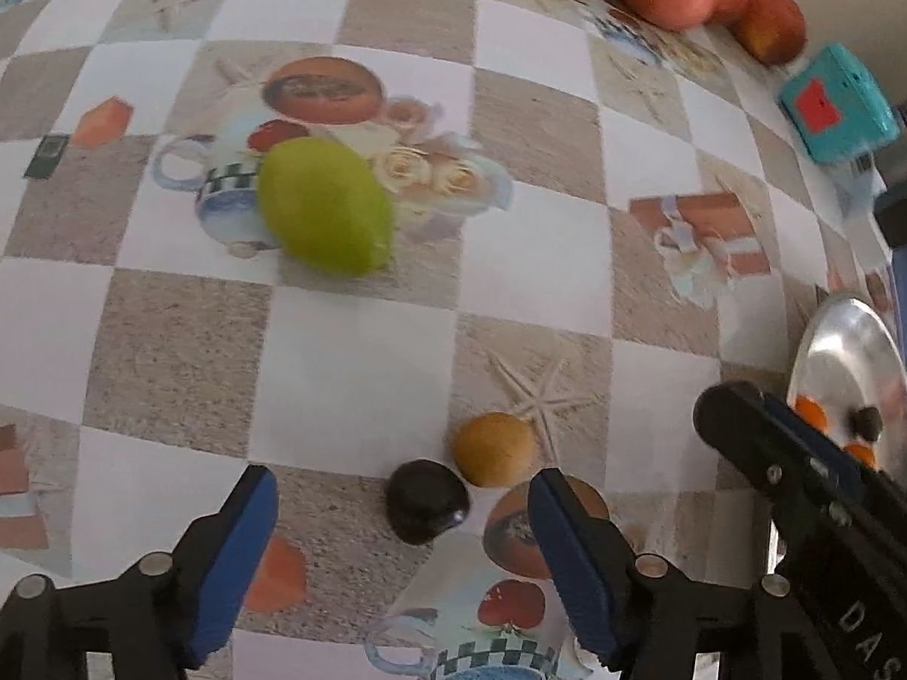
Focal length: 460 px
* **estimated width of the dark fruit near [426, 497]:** 2.5 cm
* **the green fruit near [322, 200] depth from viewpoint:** 13.2 cm
